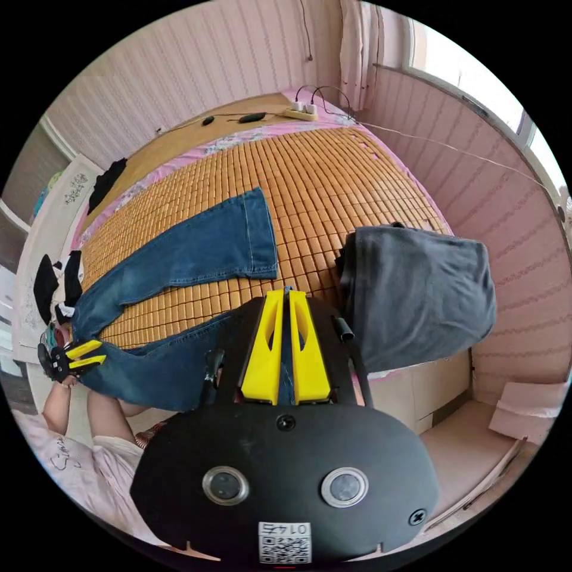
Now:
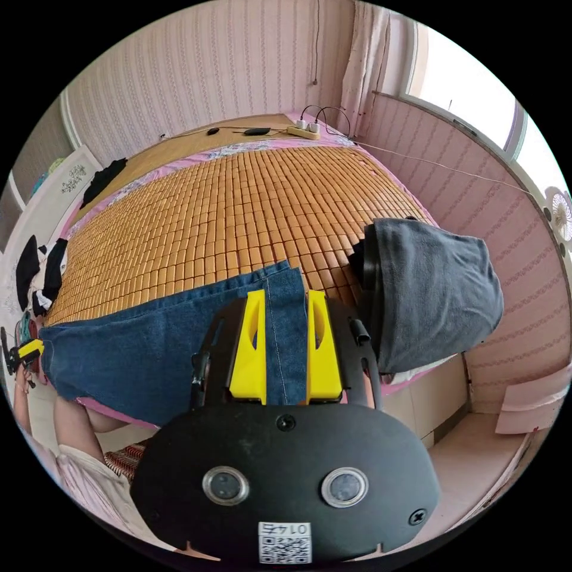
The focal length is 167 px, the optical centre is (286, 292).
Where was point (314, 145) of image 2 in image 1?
[311, 128]
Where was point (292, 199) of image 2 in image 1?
[285, 198]
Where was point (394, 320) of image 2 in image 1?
[362, 332]
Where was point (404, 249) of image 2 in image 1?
[381, 263]
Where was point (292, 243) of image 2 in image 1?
[283, 246]
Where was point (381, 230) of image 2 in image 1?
[360, 241]
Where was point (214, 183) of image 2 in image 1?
[211, 183]
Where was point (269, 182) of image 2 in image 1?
[263, 179]
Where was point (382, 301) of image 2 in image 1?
[353, 313]
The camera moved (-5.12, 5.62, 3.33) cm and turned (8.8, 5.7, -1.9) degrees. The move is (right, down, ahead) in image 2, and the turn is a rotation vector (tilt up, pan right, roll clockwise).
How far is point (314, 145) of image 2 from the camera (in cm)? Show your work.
Match in image 1: (311, 128)
Lens distortion: too large to triangulate
Estimated depth ≈ 58.0 cm
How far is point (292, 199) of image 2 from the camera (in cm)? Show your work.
Match in image 1: (285, 198)
Lens distortion: too large to triangulate
Estimated depth ≈ 39.3 cm
